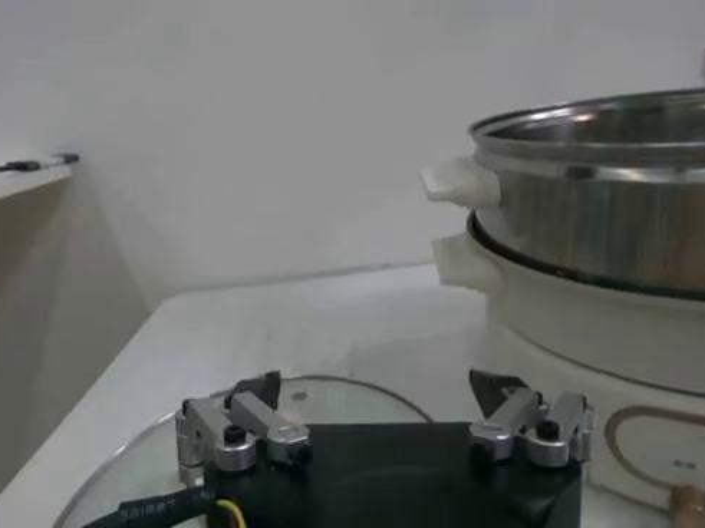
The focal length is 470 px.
1 meter: is the spot at (341,215) farther than that from the camera? Reply YES or NO. NO
Give me the depth of the spot at (704,479). 0.243 meters
Please report the distance between the lens and the spot at (56,227). 0.692 meters
I want to know how far the spot at (188,396) is from the camera. 0.458 meters
How far does the spot at (39,421) lie from the point of view of this shot? 0.815 meters
How far from the camera would you say the spot at (681,170) is? 0.202 meters
distance the spot at (188,396) and the spot at (704,479) 0.406 meters
What is the distance between the spot at (475,329) and the spot at (681,170), measured point to point? 0.325 meters
